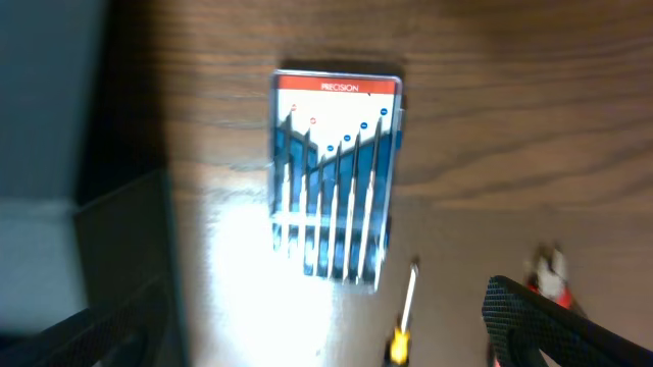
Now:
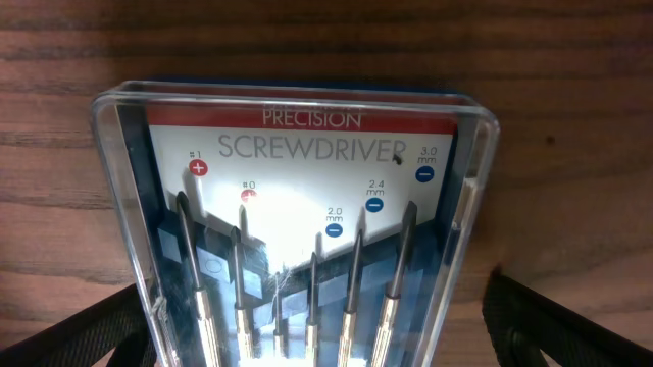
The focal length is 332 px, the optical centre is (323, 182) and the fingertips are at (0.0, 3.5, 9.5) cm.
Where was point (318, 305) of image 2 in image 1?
[339, 173]
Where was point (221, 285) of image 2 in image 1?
[296, 164]
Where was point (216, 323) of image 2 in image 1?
[291, 186]
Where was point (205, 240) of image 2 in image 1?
[293, 140]
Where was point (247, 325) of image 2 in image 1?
[304, 187]
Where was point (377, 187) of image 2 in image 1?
[365, 116]
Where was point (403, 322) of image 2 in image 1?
[378, 183]
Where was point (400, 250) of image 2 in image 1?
[374, 145]
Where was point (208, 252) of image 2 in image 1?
[294, 144]
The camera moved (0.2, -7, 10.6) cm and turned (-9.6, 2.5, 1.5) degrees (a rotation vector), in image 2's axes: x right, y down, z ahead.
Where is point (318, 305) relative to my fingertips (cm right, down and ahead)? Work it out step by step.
Same point in image 1: (339, 173)
Lens distortion: small
With the camera's turn undone = (339, 173) rotated by (9.6, -2.5, -1.5) degrees = (324, 116)
Parallax in y = 116 - 305 = -189 px
Pixels from centre = 116 - 182 = -66 px
Depth = (focal length * move down - pixels from centre * move ahead) / parallax = (332 * (-7) - (-66) * 10.6) / (-189) = (-2324 - (-699.6)) / (-189) = -1624.4 / (-189) = 8.6 cm
Right of the camera = (x - centre x) * depth / focal length = (318 - 323) * 8.6 / 332 = -0.1 cm
Down from the camera = (y - centre y) * depth / focal length = (305 - 182) * 8.6 / 332 = 3.2 cm
Offset = (right, down, depth) - fingertips = (-0.1, 3.2, 8.6) - (0.0, 3.5, 9.5) = (-0.1, -0.3, -0.9) cm
Between the fingers? yes
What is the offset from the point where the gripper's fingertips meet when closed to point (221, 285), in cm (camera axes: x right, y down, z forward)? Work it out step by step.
Same point in image 1: (296, 164)
Lens distortion: small
With the camera's turn undone = (296, 164) rotated by (9.6, -2.5, -1.5) degrees = (279, 108)
Parallax in y = 108 - 285 = -177 px
Pixels from centre = 108 - 182 = -74 px
Depth = (focal length * move down - pixels from centre * move ahead) / parallax = (332 * (-7) - (-74) * 10.6) / (-177) = (-2324 - (-784.4)) / (-177) = -1539.6 / (-177) = 8.7 cm
Right of the camera = (x - centre x) * depth / focal length = (221 - 323) * 8.7 / 332 = -2.7 cm
Down from the camera = (y - centre y) * depth / focal length = (285 - 182) * 8.7 / 332 = 2.7 cm
Offset = (right, down, depth) - fingertips = (-2.7, 2.7, 8.7) - (0.0, 3.5, 9.5) = (-2.7, -0.8, -0.8) cm
Between the fingers? maybe
